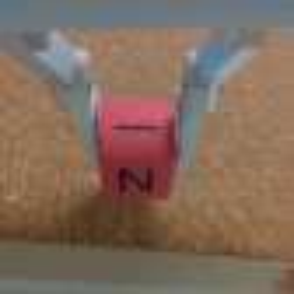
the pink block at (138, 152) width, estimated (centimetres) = 4
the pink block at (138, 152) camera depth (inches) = 7
